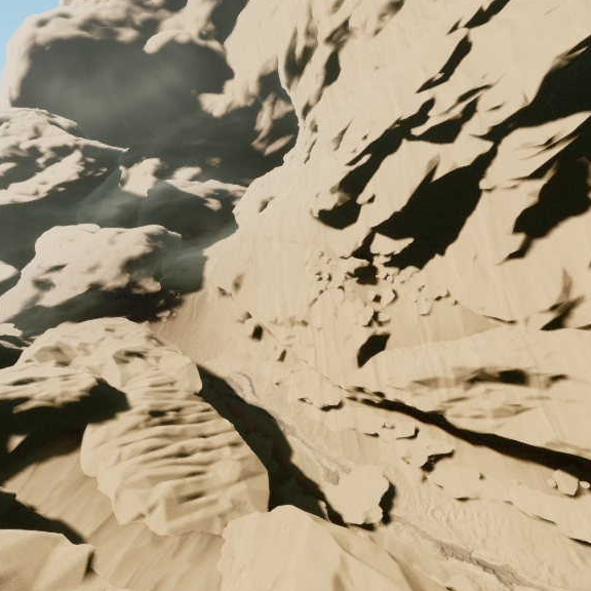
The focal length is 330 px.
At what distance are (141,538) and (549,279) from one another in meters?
16.0

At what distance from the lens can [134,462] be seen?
35.2 ft

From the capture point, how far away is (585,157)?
11617 millimetres

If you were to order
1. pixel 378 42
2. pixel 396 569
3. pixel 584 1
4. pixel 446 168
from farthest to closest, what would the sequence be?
1. pixel 378 42
2. pixel 446 168
3. pixel 584 1
4. pixel 396 569

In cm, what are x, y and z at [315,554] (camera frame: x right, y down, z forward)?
(49, 634, 796)

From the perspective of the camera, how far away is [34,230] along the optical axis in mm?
48033

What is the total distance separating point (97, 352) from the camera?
16.4 m

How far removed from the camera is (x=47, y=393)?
1194 centimetres

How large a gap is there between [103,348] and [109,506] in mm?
9336

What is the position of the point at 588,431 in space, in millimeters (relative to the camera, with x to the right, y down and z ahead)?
(9650, 4491, 10946)

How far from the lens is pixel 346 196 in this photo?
1846 cm

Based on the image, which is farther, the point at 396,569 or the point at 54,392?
the point at 54,392

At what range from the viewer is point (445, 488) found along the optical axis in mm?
13053

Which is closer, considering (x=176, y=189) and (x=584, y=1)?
(x=584, y=1)

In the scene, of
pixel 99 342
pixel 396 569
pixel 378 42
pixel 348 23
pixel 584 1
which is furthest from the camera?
pixel 348 23

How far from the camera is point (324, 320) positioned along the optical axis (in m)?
17.8

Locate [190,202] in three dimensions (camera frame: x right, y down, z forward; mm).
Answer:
(-16527, -14536, 51458)

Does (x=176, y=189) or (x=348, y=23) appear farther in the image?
(x=176, y=189)

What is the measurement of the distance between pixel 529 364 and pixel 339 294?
8941mm

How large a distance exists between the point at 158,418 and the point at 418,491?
432 inches

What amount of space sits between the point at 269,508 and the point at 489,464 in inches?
347

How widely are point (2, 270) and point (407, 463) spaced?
5518 centimetres

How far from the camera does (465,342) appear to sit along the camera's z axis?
13.6m
